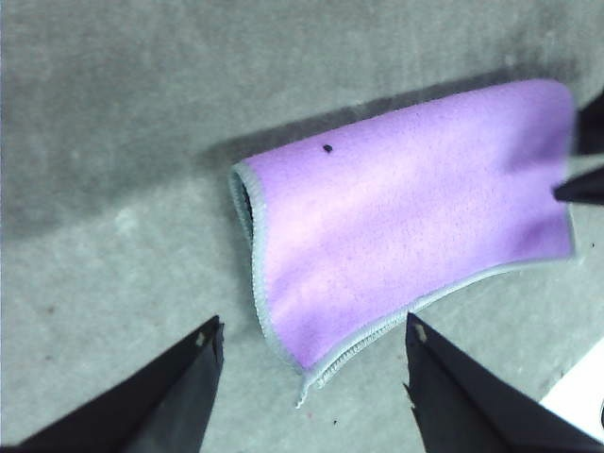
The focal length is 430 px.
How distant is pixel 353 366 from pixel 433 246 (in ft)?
0.289

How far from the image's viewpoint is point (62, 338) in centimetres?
17.3

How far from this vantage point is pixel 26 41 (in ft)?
0.489

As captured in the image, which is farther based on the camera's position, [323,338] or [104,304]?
[323,338]

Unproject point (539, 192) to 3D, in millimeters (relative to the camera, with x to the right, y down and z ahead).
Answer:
(152, -23, 290)

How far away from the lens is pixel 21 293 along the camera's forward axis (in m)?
0.163

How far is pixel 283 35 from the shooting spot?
198 millimetres

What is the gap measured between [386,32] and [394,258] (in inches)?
4.77

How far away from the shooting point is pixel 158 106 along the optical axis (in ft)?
0.576

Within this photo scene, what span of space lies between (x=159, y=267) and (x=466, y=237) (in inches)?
7.06

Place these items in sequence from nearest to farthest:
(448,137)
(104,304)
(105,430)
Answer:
(105,430), (104,304), (448,137)

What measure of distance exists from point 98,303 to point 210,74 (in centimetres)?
10.7

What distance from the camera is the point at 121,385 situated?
86 millimetres

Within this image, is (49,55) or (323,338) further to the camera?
(323,338)

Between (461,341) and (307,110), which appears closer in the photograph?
(307,110)

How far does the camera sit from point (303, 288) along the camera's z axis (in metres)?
0.208

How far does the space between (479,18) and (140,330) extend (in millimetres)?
259

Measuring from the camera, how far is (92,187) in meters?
0.169

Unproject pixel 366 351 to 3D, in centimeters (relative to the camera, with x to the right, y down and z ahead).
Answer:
(3.3, 7.8, 26.7)

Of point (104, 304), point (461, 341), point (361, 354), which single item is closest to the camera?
point (104, 304)

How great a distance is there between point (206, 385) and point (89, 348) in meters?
0.102

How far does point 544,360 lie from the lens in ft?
1.258

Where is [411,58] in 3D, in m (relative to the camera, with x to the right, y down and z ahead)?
(0.054, -0.094, 0.241)
